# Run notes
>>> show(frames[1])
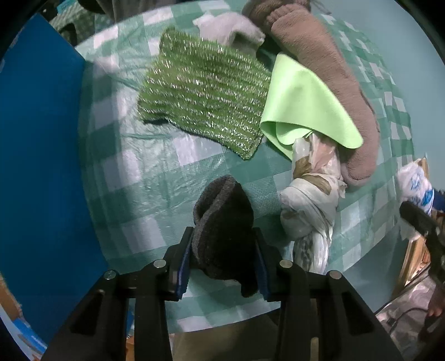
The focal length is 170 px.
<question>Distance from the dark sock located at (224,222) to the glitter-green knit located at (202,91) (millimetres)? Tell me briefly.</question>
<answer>90 mm</answer>
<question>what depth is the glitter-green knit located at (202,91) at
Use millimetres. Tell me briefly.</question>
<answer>It's 107 mm away.</answer>
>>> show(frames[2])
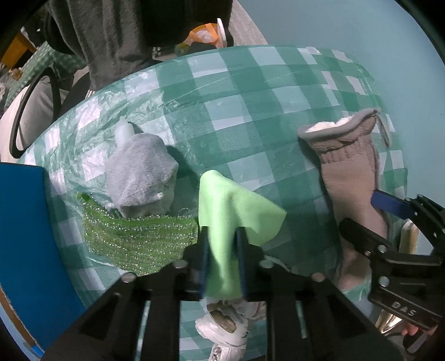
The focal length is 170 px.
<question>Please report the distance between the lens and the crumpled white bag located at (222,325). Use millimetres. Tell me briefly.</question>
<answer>111 mm.</answer>
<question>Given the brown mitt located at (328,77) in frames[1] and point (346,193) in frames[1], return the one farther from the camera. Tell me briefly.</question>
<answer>I think point (346,193) in frames[1].</answer>
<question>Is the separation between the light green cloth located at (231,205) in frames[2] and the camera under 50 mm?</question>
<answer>No</answer>
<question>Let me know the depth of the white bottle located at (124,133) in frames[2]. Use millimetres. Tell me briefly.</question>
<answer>That's 123 mm.</answer>
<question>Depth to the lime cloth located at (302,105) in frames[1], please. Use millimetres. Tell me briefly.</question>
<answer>About 107 mm from the camera.</answer>
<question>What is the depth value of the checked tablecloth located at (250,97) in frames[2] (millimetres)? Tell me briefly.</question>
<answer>I'd say 146 mm.</answer>
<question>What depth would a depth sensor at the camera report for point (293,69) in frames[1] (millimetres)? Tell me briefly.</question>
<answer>About 99 mm from the camera.</answer>
